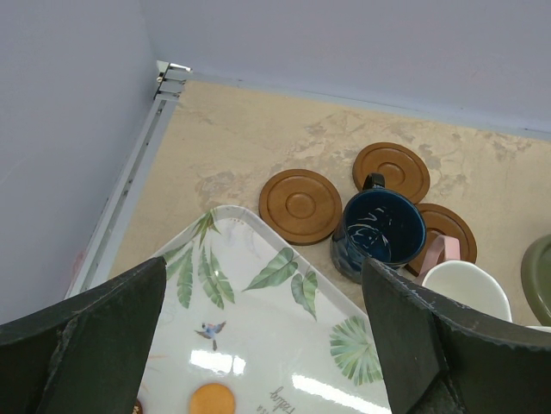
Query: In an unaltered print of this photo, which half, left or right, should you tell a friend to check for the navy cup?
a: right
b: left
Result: a
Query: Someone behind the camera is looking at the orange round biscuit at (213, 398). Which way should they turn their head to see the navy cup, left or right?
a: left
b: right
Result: b
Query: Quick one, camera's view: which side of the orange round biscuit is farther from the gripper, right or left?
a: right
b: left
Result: b
